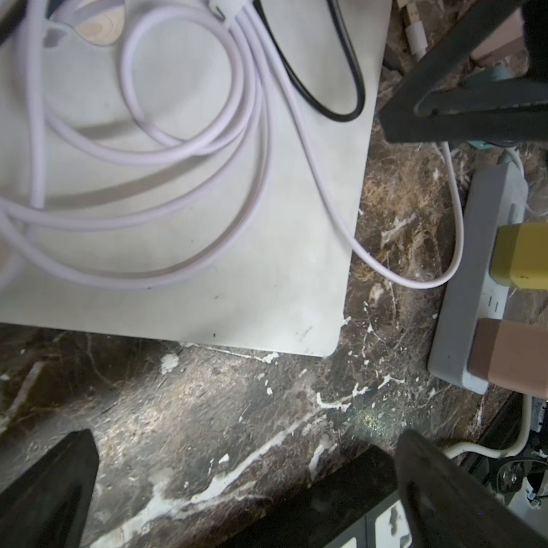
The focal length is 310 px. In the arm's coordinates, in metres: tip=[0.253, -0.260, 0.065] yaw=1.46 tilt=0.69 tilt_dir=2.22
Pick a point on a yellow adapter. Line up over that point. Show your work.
Yellow adapter: at (540, 254)
Spot straight below the gripper: (181, 388)
Offset right in the picture ~ 0.235 m
Offset up in the picture ~ 0.060 m
Picture right, in the arm's axes = (cos(yaw), sin(yaw)) = (cos(1.46), sin(1.46)) = (0.111, 0.994)
Picture up, in the arm's axes = (-sin(yaw), cos(yaw)) = (-0.994, 0.111)
Move = offset right * picture right + offset up * picture up = 0.235 * (0.111, 0.994) + 0.060 * (-0.994, 0.111) = (-0.034, 0.240) m
New position = tip + move = (0.253, -0.260) + (-0.034, 0.240) = (0.219, -0.020) m
Length of the move = sqrt((-0.034)**2 + 0.240**2) = 0.242 m
Lined up to begin with (within 0.02 m)? 0.242 >= 0.02, so no
